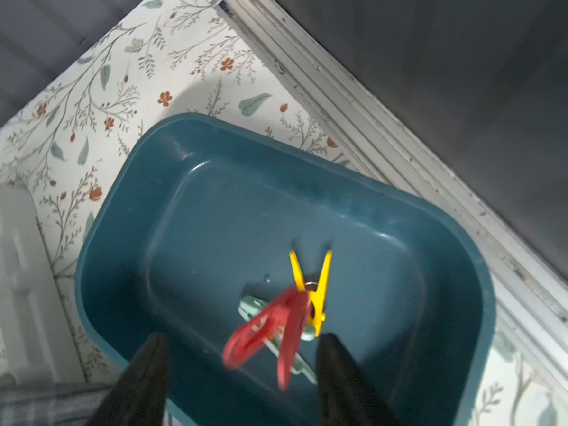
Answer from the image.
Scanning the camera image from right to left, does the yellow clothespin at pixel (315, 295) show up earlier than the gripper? yes
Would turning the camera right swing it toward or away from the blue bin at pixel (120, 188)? away from
